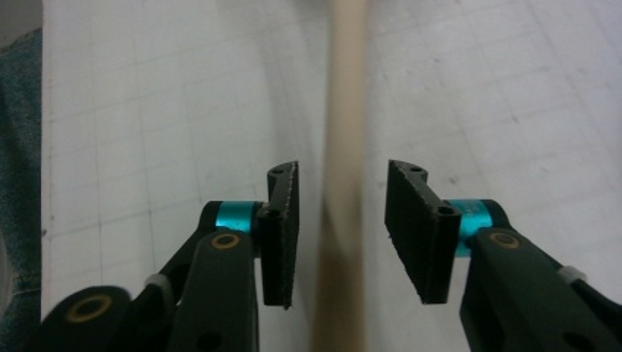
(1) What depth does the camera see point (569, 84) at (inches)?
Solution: 5.6 inches
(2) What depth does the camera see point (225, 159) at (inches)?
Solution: 5.7 inches
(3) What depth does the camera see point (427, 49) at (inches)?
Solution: 6.0 inches
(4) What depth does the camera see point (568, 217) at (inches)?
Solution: 5.0 inches
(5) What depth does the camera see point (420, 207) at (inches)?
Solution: 3.0 inches
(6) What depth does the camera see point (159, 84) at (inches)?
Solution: 6.2 inches
